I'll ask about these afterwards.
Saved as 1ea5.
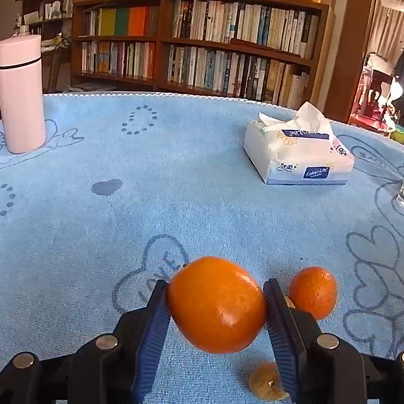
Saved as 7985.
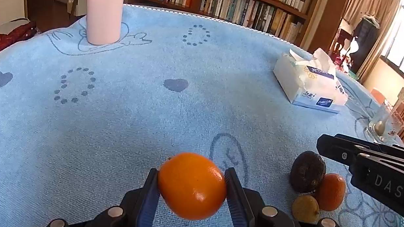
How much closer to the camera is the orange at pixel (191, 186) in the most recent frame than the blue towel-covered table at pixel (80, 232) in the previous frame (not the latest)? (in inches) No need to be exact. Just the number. 5
